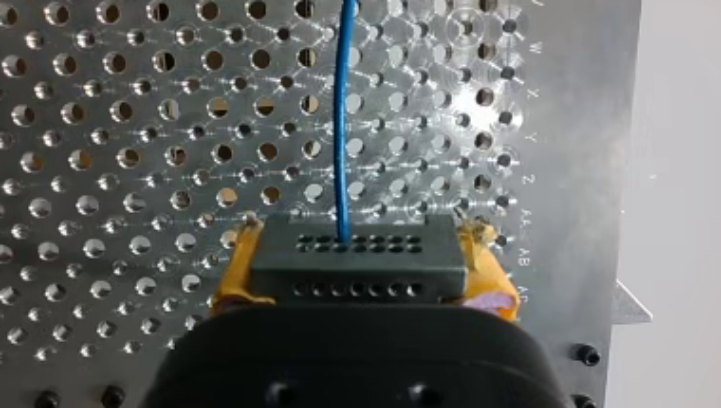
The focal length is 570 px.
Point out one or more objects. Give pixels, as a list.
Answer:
- connector (351,255)

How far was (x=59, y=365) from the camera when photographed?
0.929 ft

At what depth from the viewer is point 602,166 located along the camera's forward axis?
28.8 centimetres

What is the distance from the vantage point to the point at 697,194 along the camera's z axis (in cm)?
32.2

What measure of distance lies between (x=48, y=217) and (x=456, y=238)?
0.714 ft

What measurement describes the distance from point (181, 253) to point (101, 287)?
1.64 inches

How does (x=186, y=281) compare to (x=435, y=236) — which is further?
(x=186, y=281)

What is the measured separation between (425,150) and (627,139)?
10.2 cm

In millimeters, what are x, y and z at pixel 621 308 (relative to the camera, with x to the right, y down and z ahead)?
(152, 61, 333)

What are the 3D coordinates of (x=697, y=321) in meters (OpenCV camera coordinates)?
(0.204, 0.071, 0.346)

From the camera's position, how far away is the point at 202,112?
261mm

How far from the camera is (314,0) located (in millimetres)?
253

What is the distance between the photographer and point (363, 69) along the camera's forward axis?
0.263m

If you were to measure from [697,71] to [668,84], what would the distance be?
16 millimetres

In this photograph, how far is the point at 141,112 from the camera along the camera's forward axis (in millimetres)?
258

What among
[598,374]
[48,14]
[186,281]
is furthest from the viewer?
[598,374]

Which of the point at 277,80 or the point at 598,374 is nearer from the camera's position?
the point at 277,80

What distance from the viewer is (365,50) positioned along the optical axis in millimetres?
261
